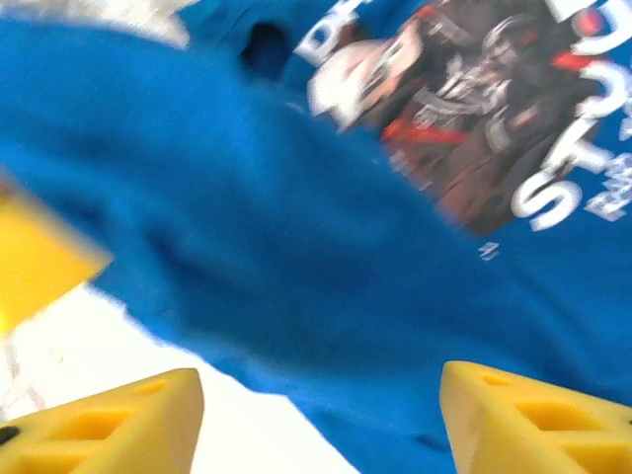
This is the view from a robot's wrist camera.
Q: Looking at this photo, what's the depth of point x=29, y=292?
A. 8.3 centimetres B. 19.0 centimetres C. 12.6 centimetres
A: A.
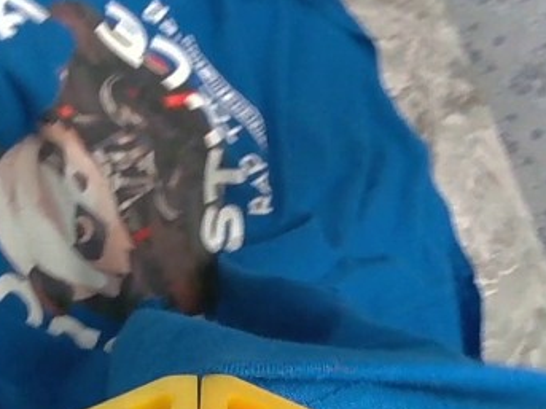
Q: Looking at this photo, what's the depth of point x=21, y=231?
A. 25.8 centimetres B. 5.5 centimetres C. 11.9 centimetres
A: A.
